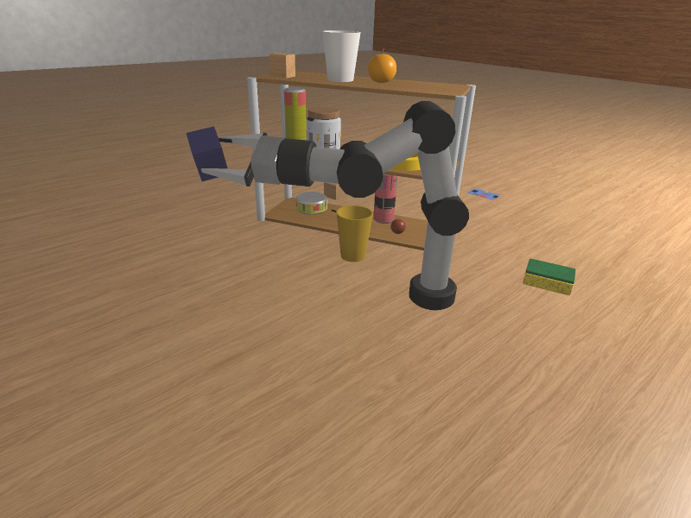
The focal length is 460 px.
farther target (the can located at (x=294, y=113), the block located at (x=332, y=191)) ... The block.
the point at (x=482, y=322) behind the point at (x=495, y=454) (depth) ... 24.5 centimeters.
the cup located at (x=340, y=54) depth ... 97.5 centimeters.
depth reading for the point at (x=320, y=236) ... 112.0 centimeters.
